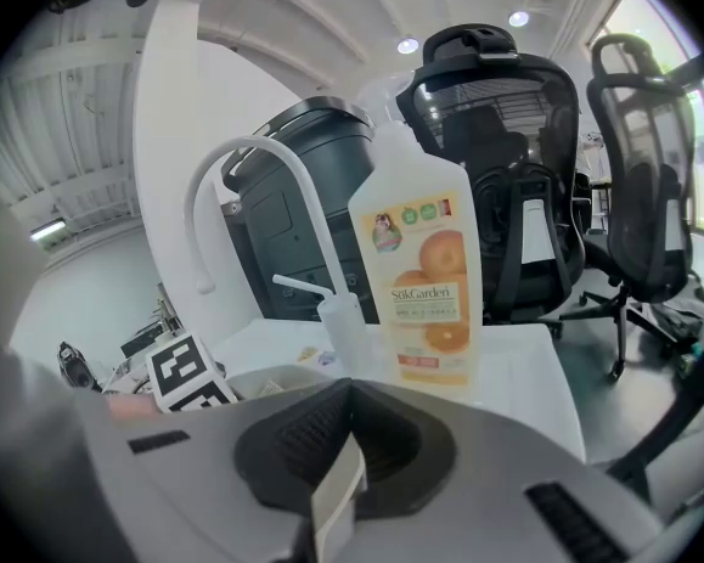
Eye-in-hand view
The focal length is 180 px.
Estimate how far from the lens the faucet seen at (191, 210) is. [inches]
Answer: 8
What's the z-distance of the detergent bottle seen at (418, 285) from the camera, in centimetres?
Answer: 14
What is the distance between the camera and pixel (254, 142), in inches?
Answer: 7
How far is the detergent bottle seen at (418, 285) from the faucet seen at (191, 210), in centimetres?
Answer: 31
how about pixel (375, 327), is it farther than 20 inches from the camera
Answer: No
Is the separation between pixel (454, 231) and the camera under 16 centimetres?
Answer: Yes
